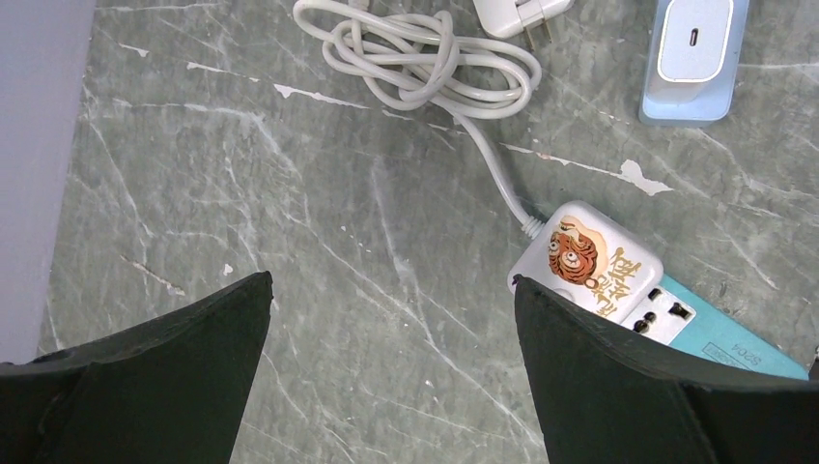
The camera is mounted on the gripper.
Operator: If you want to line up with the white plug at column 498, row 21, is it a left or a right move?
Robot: right
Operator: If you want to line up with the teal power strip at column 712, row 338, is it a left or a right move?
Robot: right
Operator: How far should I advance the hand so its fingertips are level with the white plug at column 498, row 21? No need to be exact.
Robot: 22 cm
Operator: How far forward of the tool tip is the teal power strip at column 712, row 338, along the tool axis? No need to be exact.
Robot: 2 cm
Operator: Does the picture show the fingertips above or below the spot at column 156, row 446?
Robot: above
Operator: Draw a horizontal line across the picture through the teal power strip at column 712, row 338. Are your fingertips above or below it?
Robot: above
